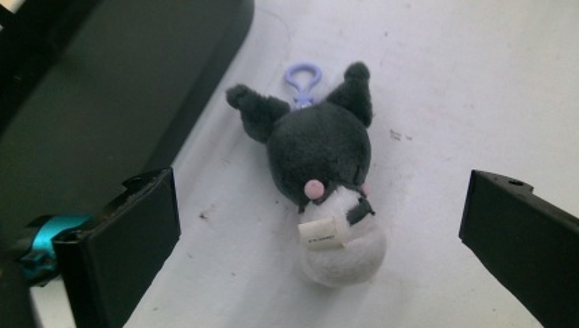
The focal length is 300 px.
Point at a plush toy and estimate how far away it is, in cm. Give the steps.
Position in the image: (314, 137)
Edge pixels: (302, 109), (335, 286)
Apparent size = √((335 − 302)² + (286 − 109)²) = 180 px
Physical size ≈ 9.7 cm
Depth = focal length × physical size ÷ apparent size = 300 × 9.7 ÷ 180 = 16.2 cm
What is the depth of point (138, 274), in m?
0.071
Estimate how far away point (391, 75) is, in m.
0.223
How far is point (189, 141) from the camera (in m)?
0.218
